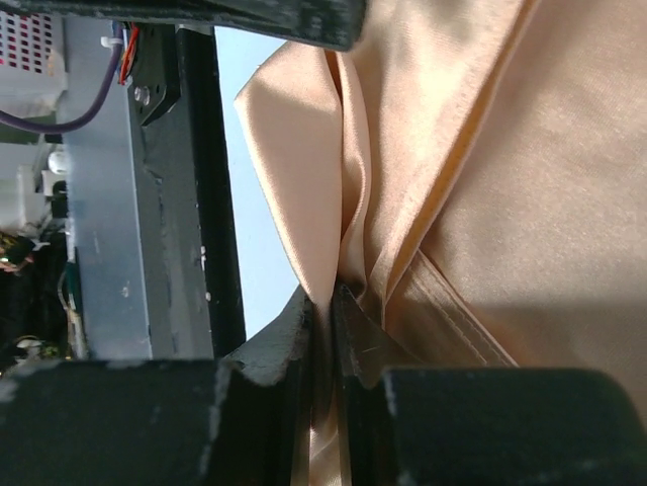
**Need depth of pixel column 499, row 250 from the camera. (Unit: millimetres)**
around 114 millimetres

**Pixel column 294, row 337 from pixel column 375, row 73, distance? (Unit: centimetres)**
around 9.9 centimetres

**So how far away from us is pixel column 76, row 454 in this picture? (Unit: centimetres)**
around 3.1 centimetres

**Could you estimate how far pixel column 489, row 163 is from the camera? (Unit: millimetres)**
around 115 millimetres

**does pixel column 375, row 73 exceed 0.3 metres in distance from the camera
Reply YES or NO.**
NO

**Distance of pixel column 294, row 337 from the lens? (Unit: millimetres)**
around 93 millimetres

